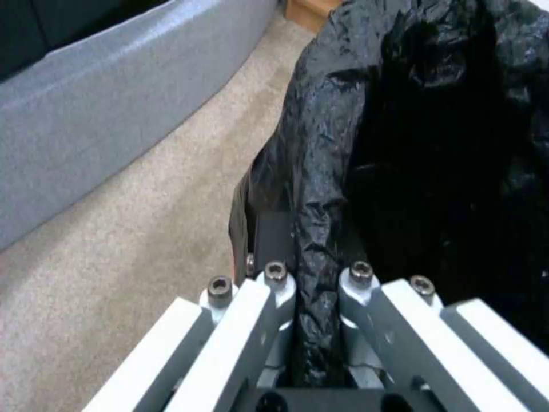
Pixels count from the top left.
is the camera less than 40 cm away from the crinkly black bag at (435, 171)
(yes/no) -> Yes
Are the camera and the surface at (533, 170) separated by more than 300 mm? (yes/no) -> No
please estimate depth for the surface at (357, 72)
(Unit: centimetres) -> Roughly 12.1 cm from the viewpoint.
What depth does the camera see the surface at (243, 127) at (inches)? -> 25.8 in, roughly.
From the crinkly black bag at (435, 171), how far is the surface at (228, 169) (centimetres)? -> I'd say 44.8 cm.
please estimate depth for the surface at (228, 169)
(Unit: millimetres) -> Depth: 592 mm.
